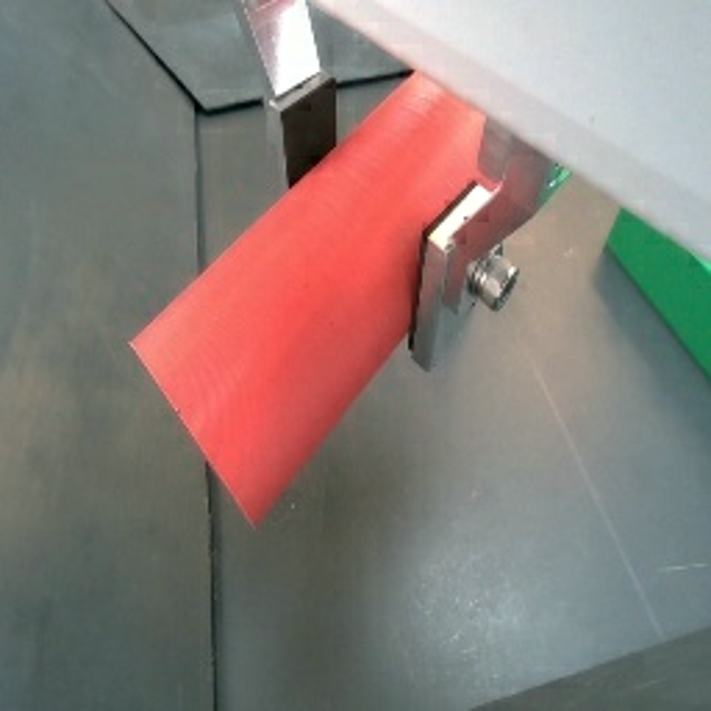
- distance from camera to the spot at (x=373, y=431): 31.5 cm
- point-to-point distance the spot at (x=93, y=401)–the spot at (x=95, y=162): 17.8 cm
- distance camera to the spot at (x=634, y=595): 25.5 cm
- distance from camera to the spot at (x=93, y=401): 26.2 cm
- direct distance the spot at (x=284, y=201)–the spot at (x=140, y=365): 20.1 cm
